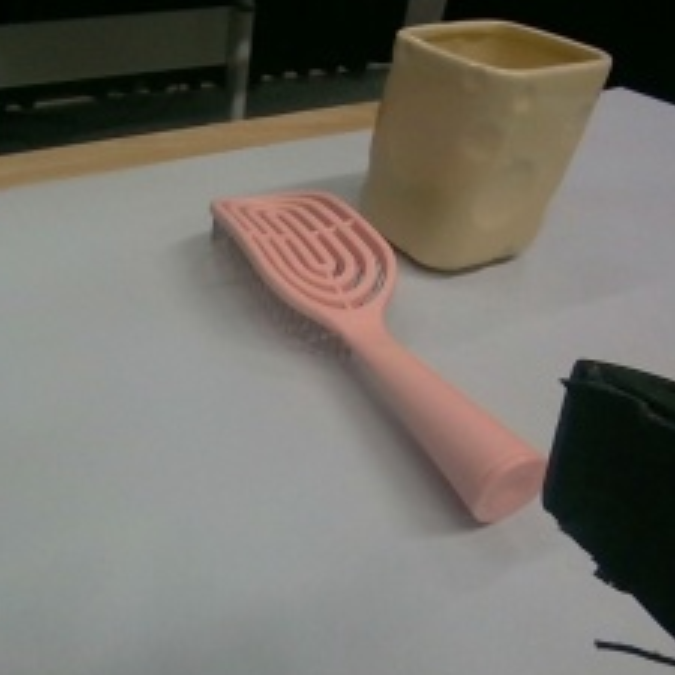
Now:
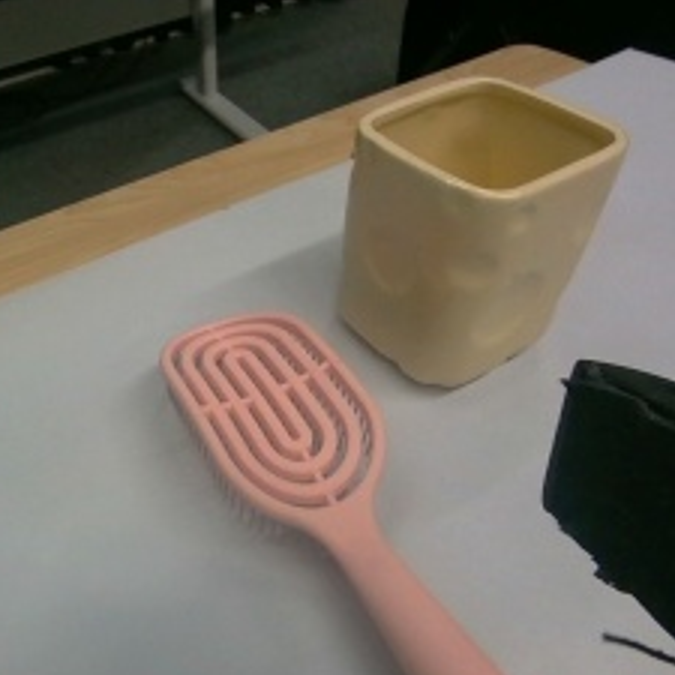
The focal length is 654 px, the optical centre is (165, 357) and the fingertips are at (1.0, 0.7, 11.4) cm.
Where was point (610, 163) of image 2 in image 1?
[596, 72]
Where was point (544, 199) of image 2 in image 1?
[543, 85]
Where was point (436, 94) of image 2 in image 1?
[464, 26]
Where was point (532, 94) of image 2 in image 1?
[536, 32]
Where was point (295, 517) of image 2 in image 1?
[318, 310]
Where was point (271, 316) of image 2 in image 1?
[306, 193]
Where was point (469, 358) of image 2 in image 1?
[469, 236]
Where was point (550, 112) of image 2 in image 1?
[549, 44]
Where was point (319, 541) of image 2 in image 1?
[337, 330]
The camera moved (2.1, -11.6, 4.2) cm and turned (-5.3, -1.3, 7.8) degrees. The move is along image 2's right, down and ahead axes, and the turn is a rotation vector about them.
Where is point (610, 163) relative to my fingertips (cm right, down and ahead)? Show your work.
In image 1: (596, 72)
Lens distortion: small
Without the rotation = (596, 72) rotated by (5.3, 1.3, -7.8) degrees = (590, -70)
Parallax in y = -70 - 163 = -233 px
Pixels from centre = -70 - 357 = -427 px
Depth = (focal length * move down - pixels from centre * move ahead) / parallax = (654 * (-11.6) - (-427) * 4.2) / (-233) = (-7586.4 - (-1793.4)) / (-233) = -5793 / (-233) = 24.9 cm
Right of the camera ≈ 17.2 cm
Down from the camera ≈ -7.5 cm
From the fingertips = (right, down, depth) - fingertips = (17.2, -7.5, 24.9) - (1.0, 0.7, 11.4) = (16.2, -8.2, 13.5) cm
Between the fingers? no
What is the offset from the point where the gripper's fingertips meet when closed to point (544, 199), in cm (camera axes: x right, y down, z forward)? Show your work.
In image 1: (543, 85)
Lens distortion: small
Without the rotation = (543, 85) rotated by (5.3, 1.3, -7.8) degrees = (535, -47)
Parallax in y = -47 - 199 = -246 px
Pixels from centre = -47 - 357 = -404 px
Depth = (focal length * move down - pixels from centre * move ahead) / parallax = (654 * (-11.6) - (-404) * 4.2) / (-246) = (-7586.4 - (-1696.8)) / (-246) = -5889.6 / (-246) = 23.9 cm
Right of the camera ≈ 14.0 cm
Down from the camera ≈ -5.8 cm
From the fingertips = (right, down, depth) - fingertips = (14.0, -5.8, 23.9) - (1.0, 0.7, 11.4) = (13.0, -6.5, 12.5) cm
Between the fingers? no
